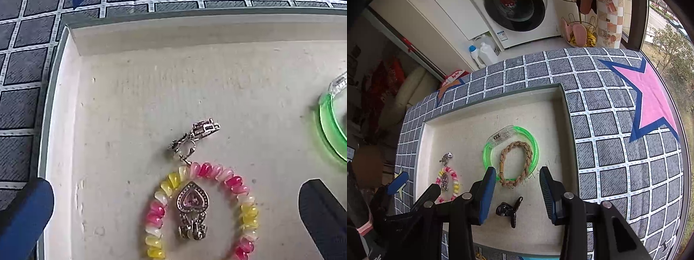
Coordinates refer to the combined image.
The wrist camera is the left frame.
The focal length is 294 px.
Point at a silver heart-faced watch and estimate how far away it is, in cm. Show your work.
Location: (192, 201)
Opposite edges: (176, 209), (206, 212)
Span in pixels = sqrt((206 - 176)^2 + (212 - 209)^2) = 30 px
Physical span: about 1.6 cm
Depth = focal length * physical span / span in pixels = 294 * 1.6 / 30 = 15.7 cm
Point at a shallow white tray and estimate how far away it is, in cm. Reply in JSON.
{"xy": [70, 199], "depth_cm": 16.3}
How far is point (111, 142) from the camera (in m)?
0.183
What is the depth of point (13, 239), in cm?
7.3
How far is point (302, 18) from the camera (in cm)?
20.4
